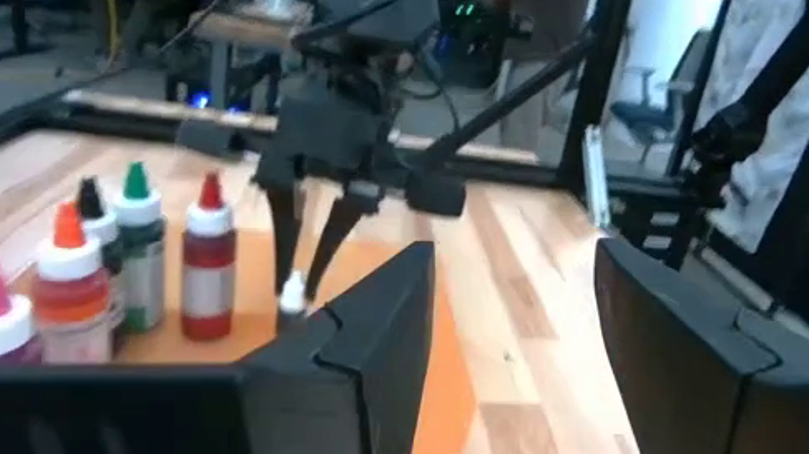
Query: Is the red-capped bottle at (x=210, y=236) left or right of the gripper, and by how much?
Result: 18.0 centimetres left
Query: What's the remaining forward stroke to the red-capped bottle at (x=210, y=236)?
Result: 21.5 centimetres
